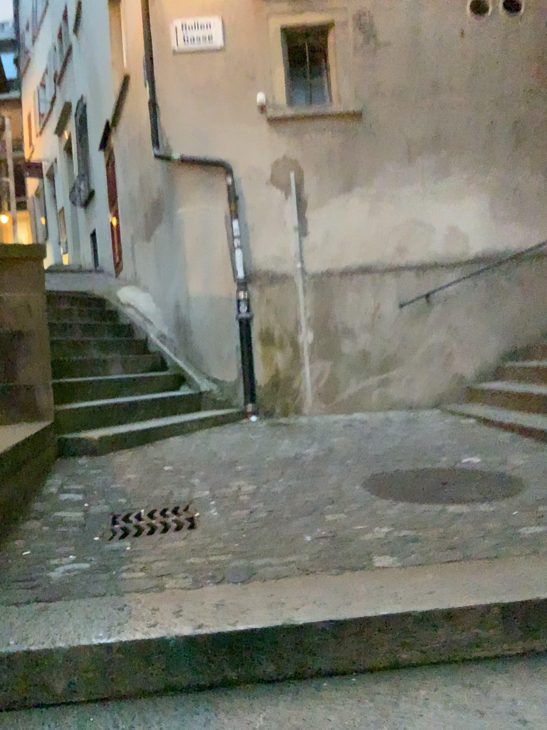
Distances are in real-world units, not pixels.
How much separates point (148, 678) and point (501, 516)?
1.34 metres

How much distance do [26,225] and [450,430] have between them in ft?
10.5

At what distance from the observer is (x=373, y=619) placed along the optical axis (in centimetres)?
156

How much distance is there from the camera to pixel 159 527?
2.40 metres

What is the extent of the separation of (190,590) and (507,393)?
12.0 ft

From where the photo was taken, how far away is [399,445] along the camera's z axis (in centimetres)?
361

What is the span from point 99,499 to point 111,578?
1132 millimetres

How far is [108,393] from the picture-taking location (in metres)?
4.72

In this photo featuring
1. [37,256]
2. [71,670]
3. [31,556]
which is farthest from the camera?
[37,256]

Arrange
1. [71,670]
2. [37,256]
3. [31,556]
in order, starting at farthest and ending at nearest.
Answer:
[37,256], [31,556], [71,670]

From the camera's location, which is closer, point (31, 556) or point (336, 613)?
point (336, 613)

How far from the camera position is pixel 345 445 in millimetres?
3732

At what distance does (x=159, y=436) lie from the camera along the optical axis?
4371 mm

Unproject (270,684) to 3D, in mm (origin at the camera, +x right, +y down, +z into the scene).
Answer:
(-4, 809, 1494)

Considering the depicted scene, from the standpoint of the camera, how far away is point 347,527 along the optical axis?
2.19 m

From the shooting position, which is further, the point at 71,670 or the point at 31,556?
the point at 31,556

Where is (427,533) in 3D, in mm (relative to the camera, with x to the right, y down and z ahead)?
(529, 601, 2062)

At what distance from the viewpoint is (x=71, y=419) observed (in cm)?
422

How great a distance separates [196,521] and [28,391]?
2.12 m

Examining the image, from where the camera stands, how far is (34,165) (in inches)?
169

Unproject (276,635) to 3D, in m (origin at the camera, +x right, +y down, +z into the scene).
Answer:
(0.01, 0.71, 1.54)

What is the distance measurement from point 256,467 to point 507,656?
1886 mm

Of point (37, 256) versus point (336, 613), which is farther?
point (37, 256)
